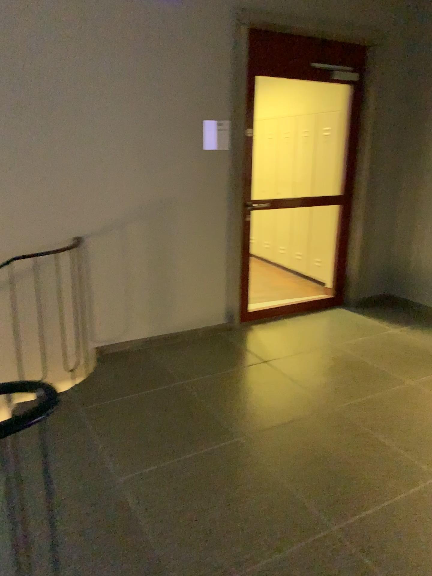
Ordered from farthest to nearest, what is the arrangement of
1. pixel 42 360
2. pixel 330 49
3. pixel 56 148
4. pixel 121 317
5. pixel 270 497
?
1. pixel 330 49
2. pixel 121 317
3. pixel 42 360
4. pixel 56 148
5. pixel 270 497

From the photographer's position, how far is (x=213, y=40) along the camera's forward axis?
11.3 ft

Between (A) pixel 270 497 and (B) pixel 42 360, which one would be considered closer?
(A) pixel 270 497

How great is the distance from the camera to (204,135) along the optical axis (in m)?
3.59

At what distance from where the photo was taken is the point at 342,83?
4.18 m

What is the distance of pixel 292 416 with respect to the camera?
2.79m

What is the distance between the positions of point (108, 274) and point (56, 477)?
1591 mm

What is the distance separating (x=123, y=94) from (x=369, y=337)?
2667mm

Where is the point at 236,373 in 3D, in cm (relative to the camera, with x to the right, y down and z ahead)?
(15, 64, 333)

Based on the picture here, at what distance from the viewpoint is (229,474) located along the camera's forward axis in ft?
7.50

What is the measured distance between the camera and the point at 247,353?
12.0 feet

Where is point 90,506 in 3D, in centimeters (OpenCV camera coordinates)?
(-54, 97, 207)

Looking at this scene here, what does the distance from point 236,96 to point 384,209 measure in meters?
1.99

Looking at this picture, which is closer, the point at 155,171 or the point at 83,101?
the point at 83,101

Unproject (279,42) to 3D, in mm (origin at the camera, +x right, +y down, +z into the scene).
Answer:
(505, -1888, 3771)

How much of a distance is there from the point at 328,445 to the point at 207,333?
1707 mm

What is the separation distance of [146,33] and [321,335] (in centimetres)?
264

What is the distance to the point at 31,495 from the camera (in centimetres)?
212

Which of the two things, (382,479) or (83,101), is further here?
(83,101)

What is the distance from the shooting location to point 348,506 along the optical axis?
2082 mm

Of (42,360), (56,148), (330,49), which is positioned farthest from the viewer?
(330,49)

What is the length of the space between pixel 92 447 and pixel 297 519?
1093 millimetres

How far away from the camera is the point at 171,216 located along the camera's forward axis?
363cm
